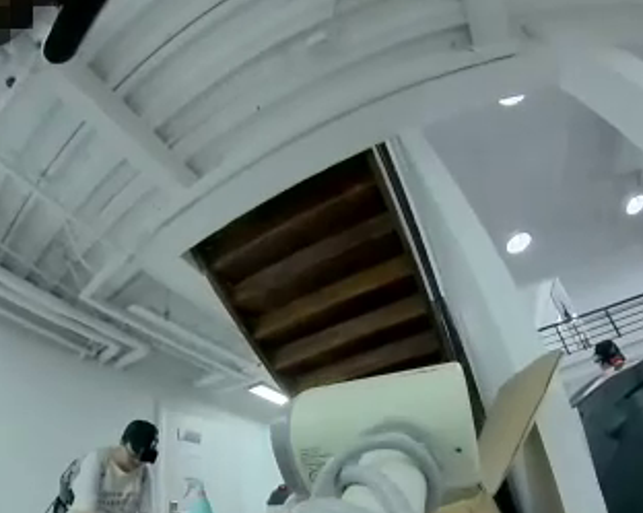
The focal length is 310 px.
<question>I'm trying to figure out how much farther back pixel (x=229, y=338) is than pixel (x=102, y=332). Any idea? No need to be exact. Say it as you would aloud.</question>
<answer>seventy-three centimetres</answer>
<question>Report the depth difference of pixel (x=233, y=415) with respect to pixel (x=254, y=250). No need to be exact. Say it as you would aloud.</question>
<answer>one hundred forty-one centimetres</answer>
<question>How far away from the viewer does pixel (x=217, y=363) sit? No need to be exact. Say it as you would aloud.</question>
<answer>two hundred eighty-two centimetres</answer>
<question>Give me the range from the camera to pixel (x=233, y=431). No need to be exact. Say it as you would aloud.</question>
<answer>three hundred twenty-nine centimetres</answer>
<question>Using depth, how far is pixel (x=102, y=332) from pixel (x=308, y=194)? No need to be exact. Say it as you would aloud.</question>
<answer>one hundred eighty-four centimetres</answer>
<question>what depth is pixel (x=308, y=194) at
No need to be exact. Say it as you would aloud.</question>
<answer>one hundred ninety-eight centimetres</answer>
